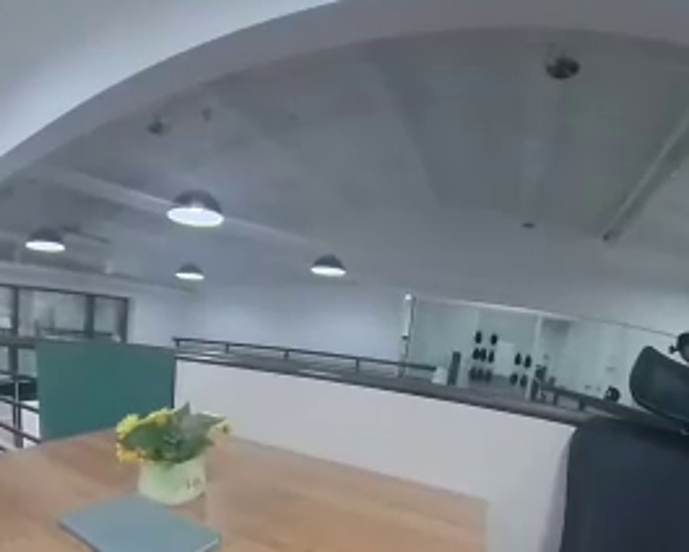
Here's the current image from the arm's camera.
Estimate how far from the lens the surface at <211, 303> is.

584.9 cm or so.

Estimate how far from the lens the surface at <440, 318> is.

634.3 cm or so.

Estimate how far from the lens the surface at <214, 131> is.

397.0 cm or so.

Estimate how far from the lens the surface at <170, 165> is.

428.9 cm or so.

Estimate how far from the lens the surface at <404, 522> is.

61.8 cm or so.

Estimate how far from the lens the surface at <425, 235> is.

589.2 cm or so.

